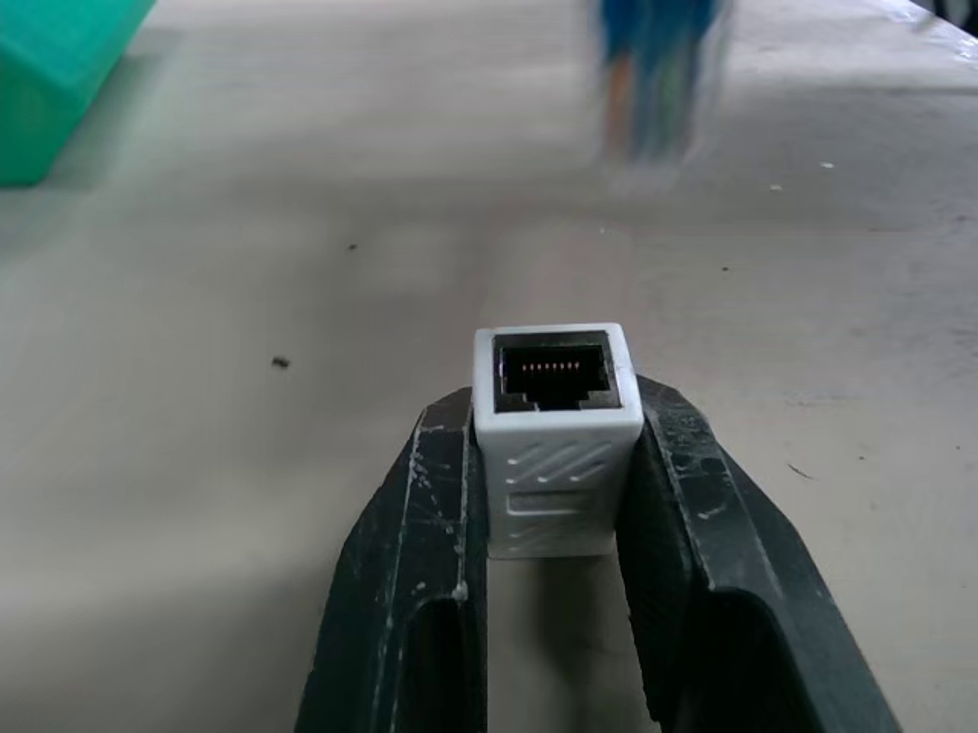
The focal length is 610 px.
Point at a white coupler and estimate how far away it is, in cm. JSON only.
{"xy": [553, 435], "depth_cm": 7.6}
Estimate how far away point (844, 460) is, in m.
0.102
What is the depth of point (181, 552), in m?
0.093
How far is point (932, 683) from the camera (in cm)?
7.8
